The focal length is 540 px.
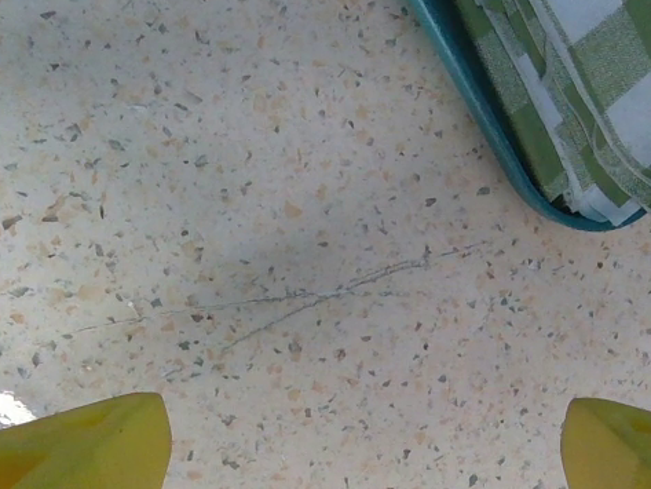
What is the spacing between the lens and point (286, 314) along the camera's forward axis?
15.5cm

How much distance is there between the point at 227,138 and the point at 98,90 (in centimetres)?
3.4

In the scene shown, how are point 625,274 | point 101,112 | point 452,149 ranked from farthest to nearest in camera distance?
point 625,274 → point 452,149 → point 101,112

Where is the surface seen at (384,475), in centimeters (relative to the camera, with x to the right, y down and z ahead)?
(1.9, 7.3, 16.9)

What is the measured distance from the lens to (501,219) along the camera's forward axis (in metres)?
0.170

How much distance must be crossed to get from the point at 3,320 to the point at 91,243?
1.10 inches

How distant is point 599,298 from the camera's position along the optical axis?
18.3cm

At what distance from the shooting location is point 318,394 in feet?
0.528

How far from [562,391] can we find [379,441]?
0.225 feet

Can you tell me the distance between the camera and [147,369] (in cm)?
14.7

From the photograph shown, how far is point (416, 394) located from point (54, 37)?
14.1 cm

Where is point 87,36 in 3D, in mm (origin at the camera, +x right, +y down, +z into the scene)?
(-59, -52, 134)

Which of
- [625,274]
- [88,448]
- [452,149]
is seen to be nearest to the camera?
[88,448]

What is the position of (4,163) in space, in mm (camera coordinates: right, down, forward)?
(-78, -20, 133)

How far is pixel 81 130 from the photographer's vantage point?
13.7cm

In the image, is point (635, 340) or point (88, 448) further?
point (635, 340)

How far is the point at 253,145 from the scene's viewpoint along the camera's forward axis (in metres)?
0.148

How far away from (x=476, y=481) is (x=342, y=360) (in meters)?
0.067

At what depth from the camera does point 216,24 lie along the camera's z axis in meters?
0.141

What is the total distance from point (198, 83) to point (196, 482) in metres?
0.110

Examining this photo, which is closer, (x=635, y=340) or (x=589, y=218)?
(x=589, y=218)

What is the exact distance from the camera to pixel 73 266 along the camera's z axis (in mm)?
140

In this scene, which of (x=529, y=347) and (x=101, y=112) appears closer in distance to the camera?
(x=101, y=112)
